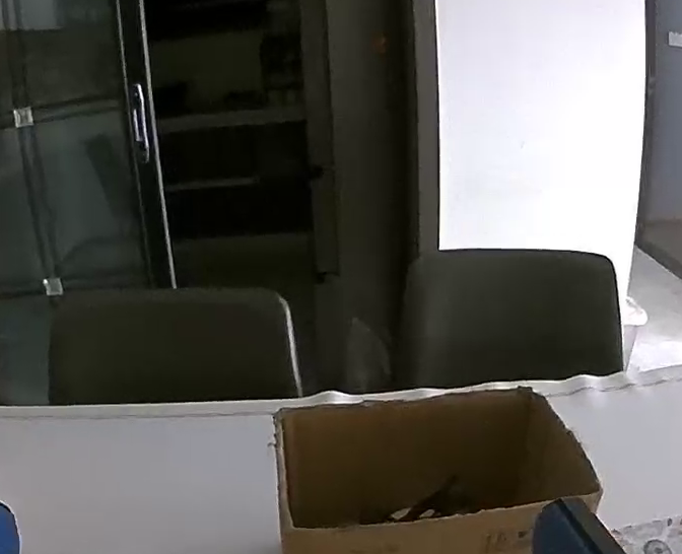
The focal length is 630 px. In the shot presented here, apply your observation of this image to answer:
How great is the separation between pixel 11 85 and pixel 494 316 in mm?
1392

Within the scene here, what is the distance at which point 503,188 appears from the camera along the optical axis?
1.615m

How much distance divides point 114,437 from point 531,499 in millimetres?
504

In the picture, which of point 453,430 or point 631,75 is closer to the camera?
point 453,430

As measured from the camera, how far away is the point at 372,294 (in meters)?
1.932

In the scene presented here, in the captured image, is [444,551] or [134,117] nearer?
[444,551]

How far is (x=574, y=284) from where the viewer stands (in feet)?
3.272

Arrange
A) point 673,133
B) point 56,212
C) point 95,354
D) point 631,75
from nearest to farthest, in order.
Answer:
point 95,354 → point 631,75 → point 56,212 → point 673,133

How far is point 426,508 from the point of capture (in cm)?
55.9

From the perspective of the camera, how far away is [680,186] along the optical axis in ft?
10.897

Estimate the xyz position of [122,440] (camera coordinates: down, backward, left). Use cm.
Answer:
(20.4, -72.6, 27.2)

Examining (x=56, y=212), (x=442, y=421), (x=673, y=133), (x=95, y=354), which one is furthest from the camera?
(x=673, y=133)

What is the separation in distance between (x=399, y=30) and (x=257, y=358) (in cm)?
107.2

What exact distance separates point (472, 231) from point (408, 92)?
40.4 centimetres

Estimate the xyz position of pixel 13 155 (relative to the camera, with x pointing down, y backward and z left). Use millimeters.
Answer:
(-361, -1574, 916)

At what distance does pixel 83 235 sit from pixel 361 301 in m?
0.862

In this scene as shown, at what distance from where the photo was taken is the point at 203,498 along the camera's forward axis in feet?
2.071

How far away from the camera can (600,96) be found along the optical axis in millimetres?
1542

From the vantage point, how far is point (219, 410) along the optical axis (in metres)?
0.790

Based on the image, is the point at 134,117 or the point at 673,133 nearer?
the point at 134,117

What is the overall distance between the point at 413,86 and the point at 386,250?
21.24 inches

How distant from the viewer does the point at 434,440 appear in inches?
21.50

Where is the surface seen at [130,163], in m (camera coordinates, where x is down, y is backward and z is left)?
(-0.314, -1.607, 0.564)
